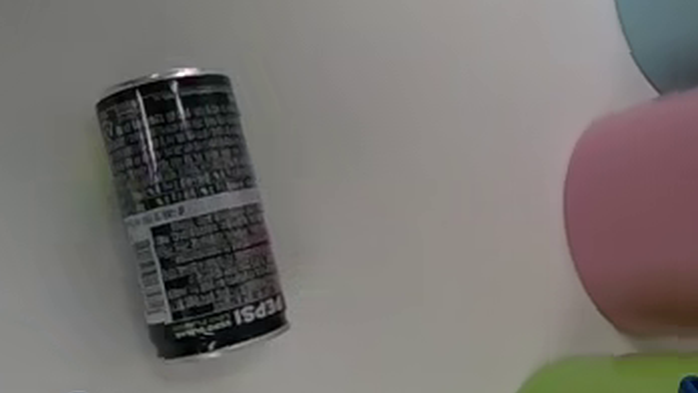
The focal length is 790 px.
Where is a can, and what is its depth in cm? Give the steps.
Pixel: (187, 191)
Opposite edges: (159, 75), (225, 350)
Size in pixels = sqrt((225 - 159)**2 + (350 - 75)**2) = 283 px
Real size ~ 10.3 cm
Distance from the camera = focal length * real size / size in pixels = 790 * 10.3 / 283 = 28.8 cm
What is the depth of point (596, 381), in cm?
39.9
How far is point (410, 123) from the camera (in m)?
0.415
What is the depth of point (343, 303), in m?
0.373
